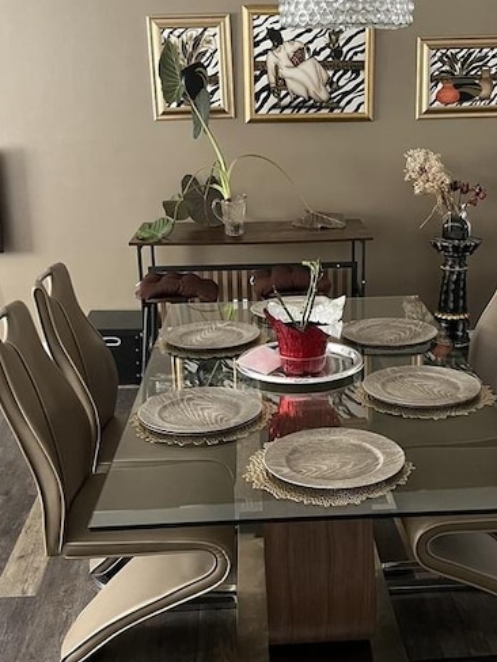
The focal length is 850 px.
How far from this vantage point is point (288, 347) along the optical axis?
2458mm

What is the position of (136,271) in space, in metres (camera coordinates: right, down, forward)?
(-0.62, -0.33, 4.78)

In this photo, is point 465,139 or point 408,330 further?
point 465,139

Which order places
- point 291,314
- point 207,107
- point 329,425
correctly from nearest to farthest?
point 329,425 → point 291,314 → point 207,107

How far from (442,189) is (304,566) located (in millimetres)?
2568

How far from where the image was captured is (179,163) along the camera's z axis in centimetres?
461

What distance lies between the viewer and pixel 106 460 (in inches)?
107

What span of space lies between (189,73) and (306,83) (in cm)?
63

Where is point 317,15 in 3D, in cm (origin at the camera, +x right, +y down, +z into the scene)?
(21, -97, 261)

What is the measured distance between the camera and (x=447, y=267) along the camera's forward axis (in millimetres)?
4525

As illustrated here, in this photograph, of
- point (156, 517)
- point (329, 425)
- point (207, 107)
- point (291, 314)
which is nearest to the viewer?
point (156, 517)

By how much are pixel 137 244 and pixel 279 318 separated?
157 centimetres

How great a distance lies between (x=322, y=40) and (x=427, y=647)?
10.3 ft

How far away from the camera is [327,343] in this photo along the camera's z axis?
2731 millimetres

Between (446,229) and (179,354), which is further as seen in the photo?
(446,229)

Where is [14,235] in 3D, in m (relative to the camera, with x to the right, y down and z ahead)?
(-1.26, -0.52, 4.71)

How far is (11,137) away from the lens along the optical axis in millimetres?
4583

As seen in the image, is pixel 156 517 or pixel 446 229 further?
pixel 446 229

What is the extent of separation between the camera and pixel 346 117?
4511 millimetres

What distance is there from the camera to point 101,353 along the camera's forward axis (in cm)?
300

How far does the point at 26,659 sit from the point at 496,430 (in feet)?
4.75

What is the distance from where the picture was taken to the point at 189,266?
4592 millimetres

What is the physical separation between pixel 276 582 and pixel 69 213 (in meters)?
2.91
